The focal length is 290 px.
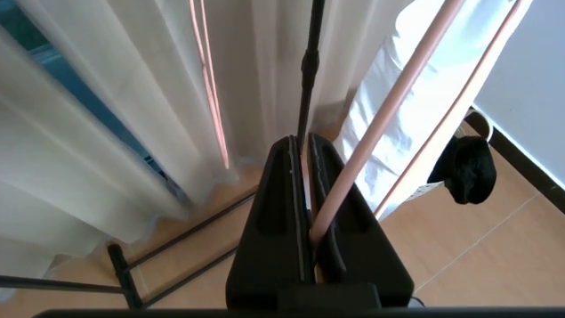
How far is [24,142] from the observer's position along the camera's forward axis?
0.614m

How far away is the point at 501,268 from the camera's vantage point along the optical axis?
117.9cm

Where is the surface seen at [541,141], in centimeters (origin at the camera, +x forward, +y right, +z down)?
(124.9, 111.2, -7.6)

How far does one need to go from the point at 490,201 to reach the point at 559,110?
0.442m

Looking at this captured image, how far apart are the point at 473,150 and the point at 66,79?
46.00 inches

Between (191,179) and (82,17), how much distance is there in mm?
691

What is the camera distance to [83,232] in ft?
3.373

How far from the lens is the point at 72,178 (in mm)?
772

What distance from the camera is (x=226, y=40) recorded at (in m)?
0.715

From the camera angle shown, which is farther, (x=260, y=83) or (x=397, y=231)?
(x=397, y=231)

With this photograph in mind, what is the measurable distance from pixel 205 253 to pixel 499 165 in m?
1.418

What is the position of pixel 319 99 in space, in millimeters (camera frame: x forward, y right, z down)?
(1268, 162, -261)

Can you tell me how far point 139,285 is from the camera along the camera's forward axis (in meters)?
1.137

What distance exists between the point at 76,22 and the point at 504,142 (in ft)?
5.470

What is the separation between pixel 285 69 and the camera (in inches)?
38.60

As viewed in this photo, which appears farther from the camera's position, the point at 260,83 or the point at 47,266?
the point at 47,266

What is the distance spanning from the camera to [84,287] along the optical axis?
841mm

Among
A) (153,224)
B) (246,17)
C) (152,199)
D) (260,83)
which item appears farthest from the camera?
(153,224)

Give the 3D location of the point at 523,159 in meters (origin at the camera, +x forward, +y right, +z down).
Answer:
(1.330, 1.104, 0.000)

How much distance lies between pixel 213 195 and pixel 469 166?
39.71 inches

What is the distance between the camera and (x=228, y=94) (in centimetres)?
91.7

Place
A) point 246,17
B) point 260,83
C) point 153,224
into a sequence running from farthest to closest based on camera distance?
point 153,224, point 260,83, point 246,17

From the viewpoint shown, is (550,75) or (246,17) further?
(550,75)
